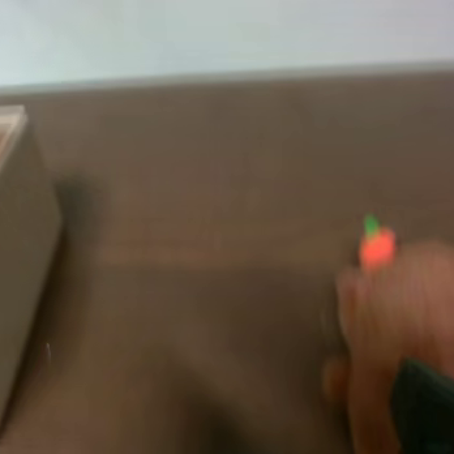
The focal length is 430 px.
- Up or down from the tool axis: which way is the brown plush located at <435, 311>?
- Down
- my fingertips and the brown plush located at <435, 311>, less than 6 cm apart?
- No
